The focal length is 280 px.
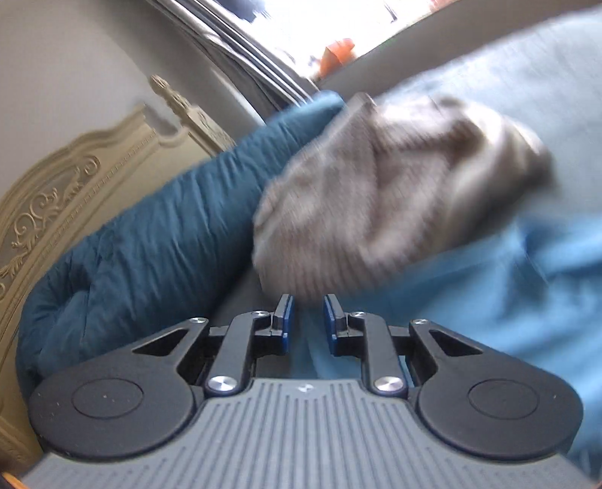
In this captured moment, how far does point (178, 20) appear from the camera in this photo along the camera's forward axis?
115.2cm

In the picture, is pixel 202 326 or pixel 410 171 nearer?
pixel 202 326

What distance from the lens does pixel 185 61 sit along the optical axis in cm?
133.2

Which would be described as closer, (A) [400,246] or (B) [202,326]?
(B) [202,326]

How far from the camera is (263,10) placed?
147.5 cm

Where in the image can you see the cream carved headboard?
(55, 202)

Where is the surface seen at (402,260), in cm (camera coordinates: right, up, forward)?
(10.0, -1.6, 26.6)

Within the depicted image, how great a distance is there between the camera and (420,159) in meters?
0.327

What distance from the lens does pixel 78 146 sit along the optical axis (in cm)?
88.2

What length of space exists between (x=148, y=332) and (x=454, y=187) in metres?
0.597

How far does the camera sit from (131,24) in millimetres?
1124

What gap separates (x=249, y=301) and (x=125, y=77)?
1442 mm

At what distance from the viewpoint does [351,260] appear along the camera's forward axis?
0.277 m

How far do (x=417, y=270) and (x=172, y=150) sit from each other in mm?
1275

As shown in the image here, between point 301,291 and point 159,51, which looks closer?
point 301,291

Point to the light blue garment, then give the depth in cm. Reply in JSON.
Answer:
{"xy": [489, 300], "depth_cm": 20.1}

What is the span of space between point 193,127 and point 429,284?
1379mm

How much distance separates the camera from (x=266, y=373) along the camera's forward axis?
1.185ft

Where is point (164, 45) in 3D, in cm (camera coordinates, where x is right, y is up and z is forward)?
(-84.7, 120.8, 126.4)

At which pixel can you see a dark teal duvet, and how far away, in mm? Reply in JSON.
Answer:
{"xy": [149, 244], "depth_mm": 603}
